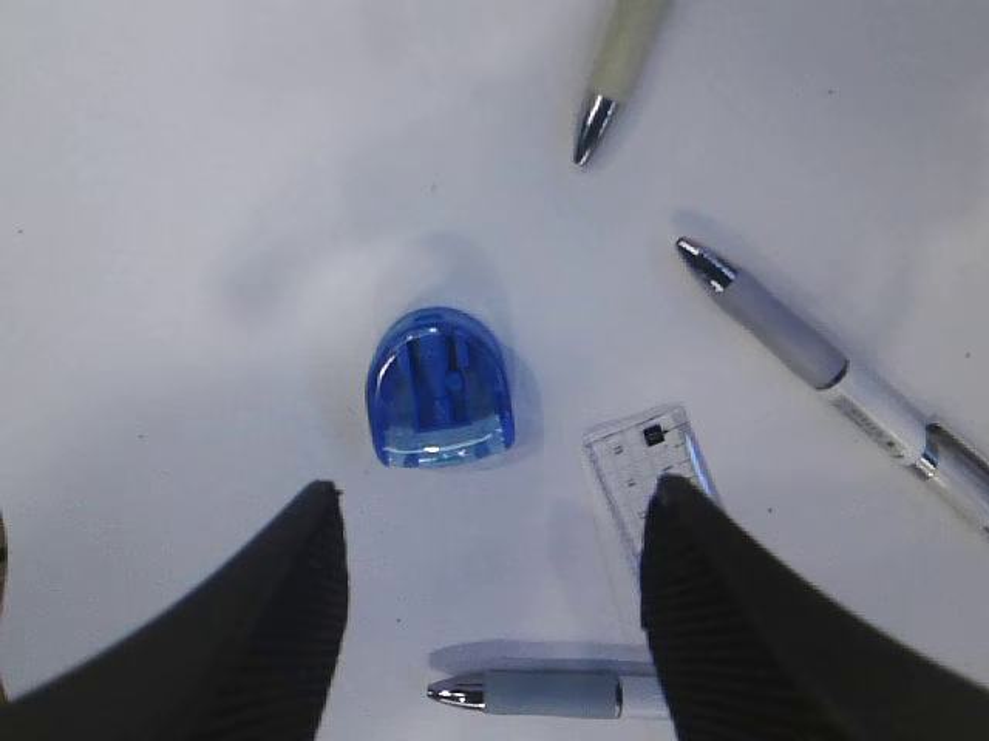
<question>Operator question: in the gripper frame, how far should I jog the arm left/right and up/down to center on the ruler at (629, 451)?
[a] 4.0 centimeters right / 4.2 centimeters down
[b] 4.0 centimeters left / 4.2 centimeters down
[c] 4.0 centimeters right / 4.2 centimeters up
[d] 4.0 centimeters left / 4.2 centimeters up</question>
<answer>[a] 4.0 centimeters right / 4.2 centimeters down</answer>
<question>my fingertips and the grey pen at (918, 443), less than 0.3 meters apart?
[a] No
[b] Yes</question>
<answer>[b] Yes</answer>
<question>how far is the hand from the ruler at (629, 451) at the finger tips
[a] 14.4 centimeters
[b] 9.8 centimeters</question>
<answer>[b] 9.8 centimeters</answer>
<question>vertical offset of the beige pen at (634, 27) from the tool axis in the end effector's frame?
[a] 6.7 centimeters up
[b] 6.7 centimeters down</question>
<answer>[a] 6.7 centimeters up</answer>
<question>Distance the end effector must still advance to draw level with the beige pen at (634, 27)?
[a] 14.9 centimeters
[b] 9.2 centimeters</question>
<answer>[b] 9.2 centimeters</answer>
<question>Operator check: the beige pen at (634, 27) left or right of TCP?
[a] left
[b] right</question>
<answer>[b] right</answer>
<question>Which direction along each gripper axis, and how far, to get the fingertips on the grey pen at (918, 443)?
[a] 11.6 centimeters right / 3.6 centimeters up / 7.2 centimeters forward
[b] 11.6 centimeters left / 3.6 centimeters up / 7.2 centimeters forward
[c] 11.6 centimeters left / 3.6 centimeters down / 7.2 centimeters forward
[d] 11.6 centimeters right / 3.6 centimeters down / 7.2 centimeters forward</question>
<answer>[d] 11.6 centimeters right / 3.6 centimeters down / 7.2 centimeters forward</answer>
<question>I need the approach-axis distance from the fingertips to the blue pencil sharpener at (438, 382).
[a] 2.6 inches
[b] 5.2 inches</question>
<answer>[a] 2.6 inches</answer>
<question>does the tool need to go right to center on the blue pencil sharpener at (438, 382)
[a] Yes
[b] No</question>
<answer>[b] No</answer>
